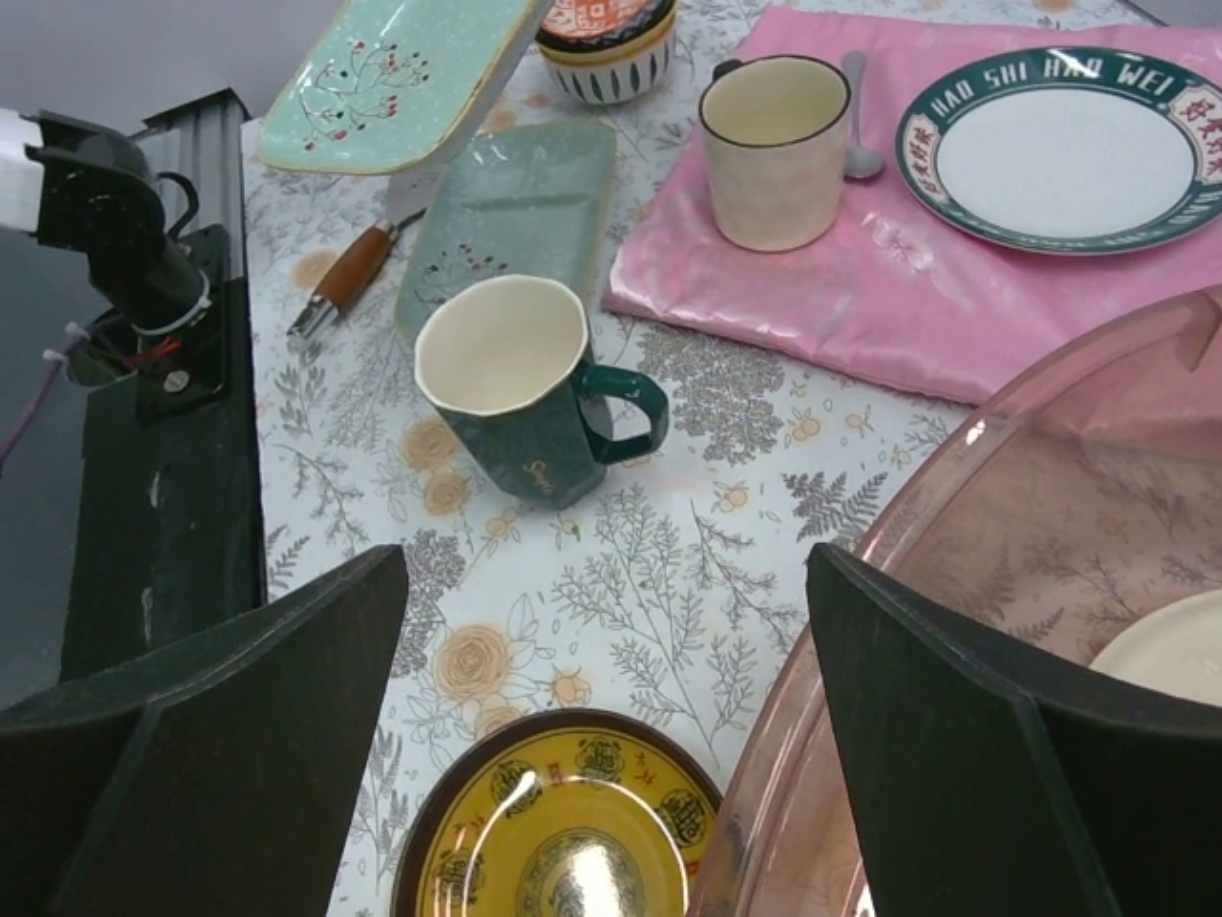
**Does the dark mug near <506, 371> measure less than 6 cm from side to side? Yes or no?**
No.

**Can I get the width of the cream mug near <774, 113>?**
Roughly 8 cm.

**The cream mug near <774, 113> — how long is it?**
Roughly 12 cm.

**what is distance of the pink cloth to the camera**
Roughly 44 cm.

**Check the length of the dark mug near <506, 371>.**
Roughly 12 cm.

